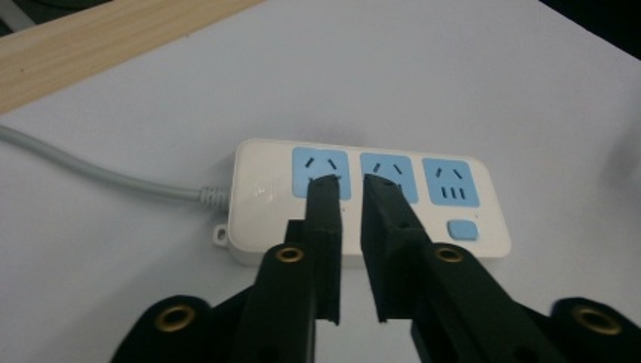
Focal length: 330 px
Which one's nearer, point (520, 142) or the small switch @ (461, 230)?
small switch @ (461, 230)
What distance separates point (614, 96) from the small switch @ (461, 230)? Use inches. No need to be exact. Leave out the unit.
12
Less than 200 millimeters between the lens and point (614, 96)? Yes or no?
No.
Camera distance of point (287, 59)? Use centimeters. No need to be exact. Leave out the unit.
28
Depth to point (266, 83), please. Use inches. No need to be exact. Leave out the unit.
10
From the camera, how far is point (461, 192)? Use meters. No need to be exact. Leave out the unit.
0.21
